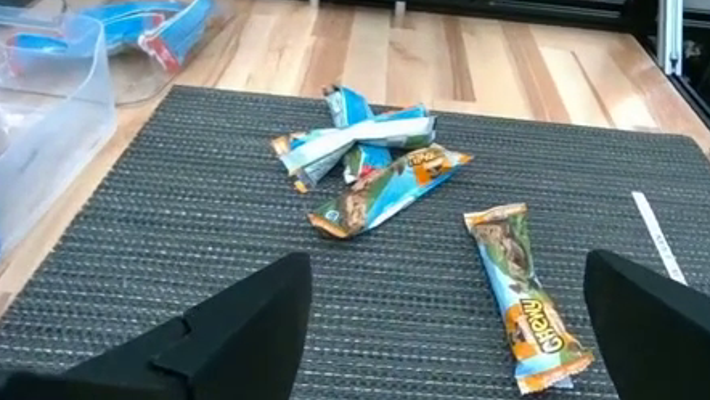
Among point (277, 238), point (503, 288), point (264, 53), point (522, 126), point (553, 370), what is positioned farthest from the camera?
point (264, 53)

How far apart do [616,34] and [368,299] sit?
1.771ft

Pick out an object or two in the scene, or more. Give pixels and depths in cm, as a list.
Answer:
- single tan bar [529, 307]: 28.5 cm

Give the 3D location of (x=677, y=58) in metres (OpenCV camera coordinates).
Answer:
(0.375, -0.165, 0.566)

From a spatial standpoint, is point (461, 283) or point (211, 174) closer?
point (461, 283)

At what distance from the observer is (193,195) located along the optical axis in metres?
0.372

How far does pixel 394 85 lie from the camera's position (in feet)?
1.643

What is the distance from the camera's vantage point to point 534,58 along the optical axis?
56.9 cm

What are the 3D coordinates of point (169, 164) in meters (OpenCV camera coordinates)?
(-0.135, -0.026, 0.396)

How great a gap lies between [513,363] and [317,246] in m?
0.140

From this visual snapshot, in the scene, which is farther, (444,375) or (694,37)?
(694,37)

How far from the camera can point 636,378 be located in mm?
83

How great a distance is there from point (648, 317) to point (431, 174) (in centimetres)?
30.0

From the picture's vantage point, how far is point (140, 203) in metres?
0.364

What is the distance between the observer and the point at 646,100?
512mm

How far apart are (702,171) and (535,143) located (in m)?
0.149

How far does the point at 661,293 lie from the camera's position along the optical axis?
7.9cm

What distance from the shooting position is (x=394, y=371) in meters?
0.279
